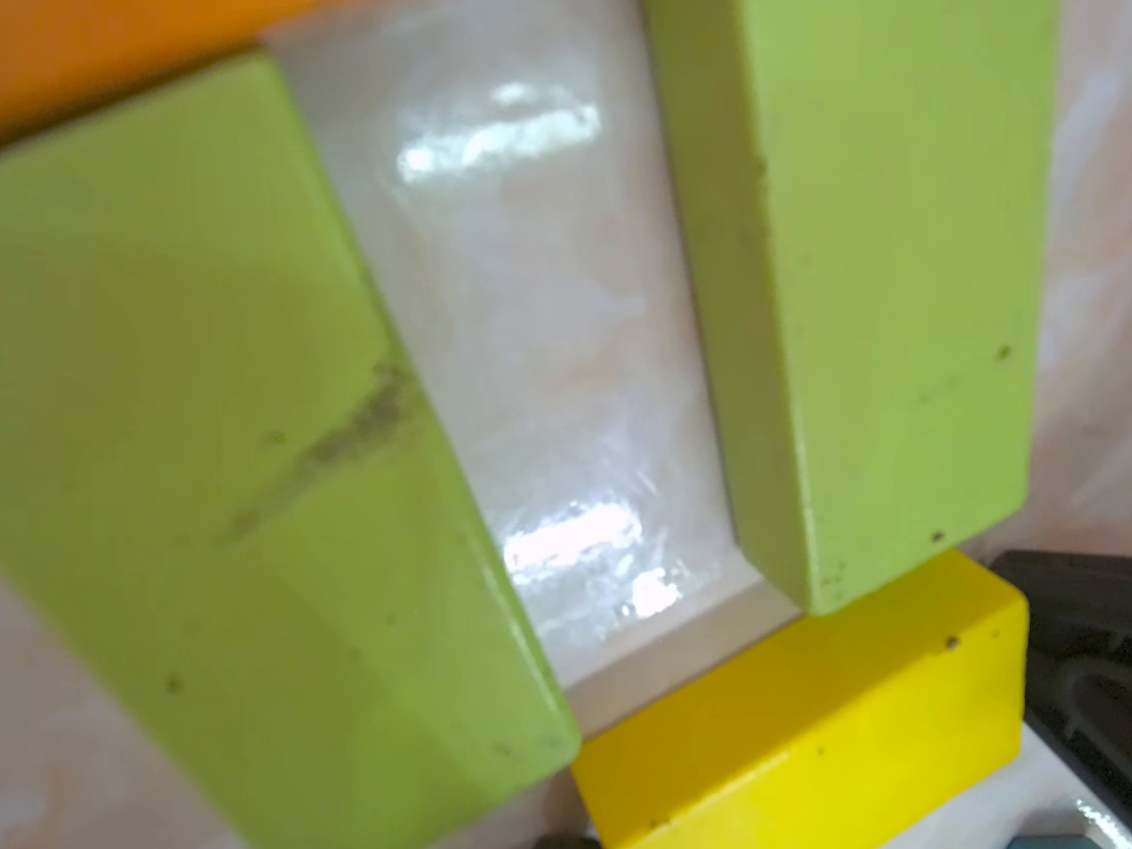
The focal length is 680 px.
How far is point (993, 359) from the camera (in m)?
0.066
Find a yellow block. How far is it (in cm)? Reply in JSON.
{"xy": [774, 768], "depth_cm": 8.0}
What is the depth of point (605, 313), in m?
0.066
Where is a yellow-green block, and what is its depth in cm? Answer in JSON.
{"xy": [353, 713], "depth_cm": 5.6}
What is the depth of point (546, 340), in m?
0.065
